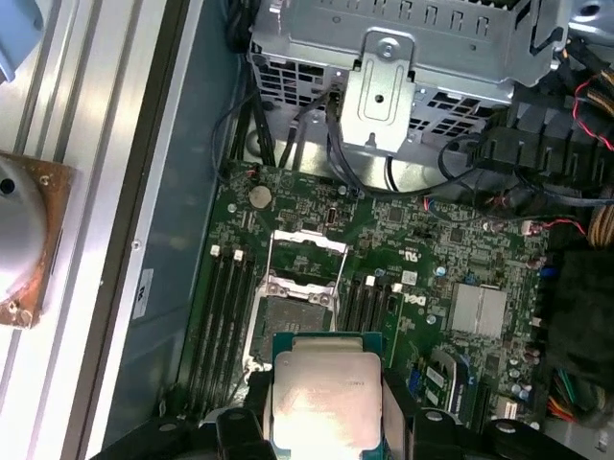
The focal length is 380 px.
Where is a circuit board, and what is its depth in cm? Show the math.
Position in the image: (446, 289)
Endpoints: (197, 286), (534, 306)
Span in pixels = sqrt((534 - 197)^2 + (306 - 286)^2) = 338 px
Actual span: about 30.3 cm
Distance from the camera = focal length * actual span / span in pixels = 380 * 30.3 / 338 = 34.1 cm
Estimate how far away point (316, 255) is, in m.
0.342
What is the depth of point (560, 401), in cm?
31.2
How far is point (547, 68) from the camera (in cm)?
21.7
